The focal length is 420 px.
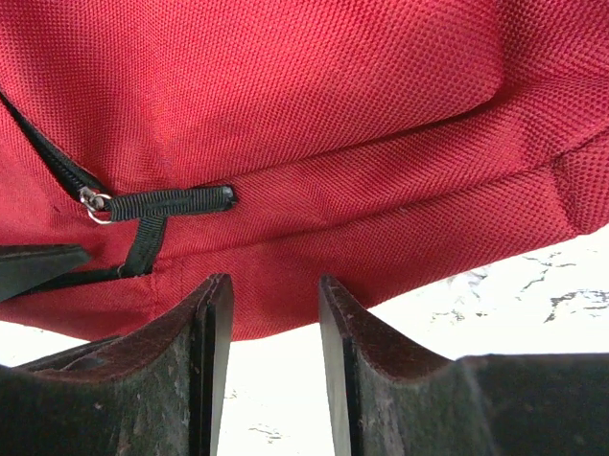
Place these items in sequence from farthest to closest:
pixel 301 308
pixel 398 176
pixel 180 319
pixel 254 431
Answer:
pixel 254 431 → pixel 301 308 → pixel 398 176 → pixel 180 319

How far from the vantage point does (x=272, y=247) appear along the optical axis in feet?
0.533

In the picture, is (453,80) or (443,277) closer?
(453,80)

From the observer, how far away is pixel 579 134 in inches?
4.09

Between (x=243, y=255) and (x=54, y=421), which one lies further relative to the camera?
(x=243, y=255)

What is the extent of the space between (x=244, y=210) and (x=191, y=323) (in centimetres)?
6.8

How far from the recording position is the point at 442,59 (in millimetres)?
98

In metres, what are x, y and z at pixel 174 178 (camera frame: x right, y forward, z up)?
(-0.048, 0.152, 0.018)

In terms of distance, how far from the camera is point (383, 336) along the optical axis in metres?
0.088

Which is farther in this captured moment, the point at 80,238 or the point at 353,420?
the point at 80,238

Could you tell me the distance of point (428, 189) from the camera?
12.3cm

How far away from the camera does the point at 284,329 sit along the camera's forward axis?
16.7 cm

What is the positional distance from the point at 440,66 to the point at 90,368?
0.096 m

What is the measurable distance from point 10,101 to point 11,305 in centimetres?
12.3

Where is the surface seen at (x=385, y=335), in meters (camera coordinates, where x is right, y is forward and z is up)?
(0.017, 0.089, -0.023)

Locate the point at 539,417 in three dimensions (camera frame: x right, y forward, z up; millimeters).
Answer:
(17, 31, -14)

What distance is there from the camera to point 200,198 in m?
0.154

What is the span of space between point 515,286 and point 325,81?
10.1 cm

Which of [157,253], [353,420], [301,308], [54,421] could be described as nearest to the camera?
[54,421]

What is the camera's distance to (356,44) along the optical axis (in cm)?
9.8

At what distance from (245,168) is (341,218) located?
0.036 meters

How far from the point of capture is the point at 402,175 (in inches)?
4.85

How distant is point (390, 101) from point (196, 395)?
0.276 feet
